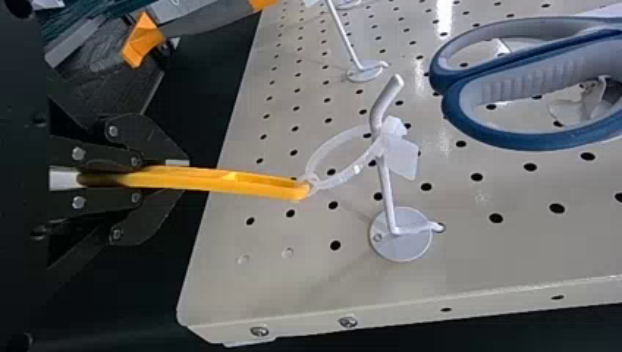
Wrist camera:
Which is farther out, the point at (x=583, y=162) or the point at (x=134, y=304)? point at (x=134, y=304)
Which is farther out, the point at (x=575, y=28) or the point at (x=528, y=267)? point at (x=528, y=267)
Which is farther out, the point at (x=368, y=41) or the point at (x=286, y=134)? point at (x=368, y=41)
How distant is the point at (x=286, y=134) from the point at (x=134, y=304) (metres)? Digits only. 0.166
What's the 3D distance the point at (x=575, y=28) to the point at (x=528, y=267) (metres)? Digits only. 0.103
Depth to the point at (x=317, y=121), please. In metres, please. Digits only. 0.271
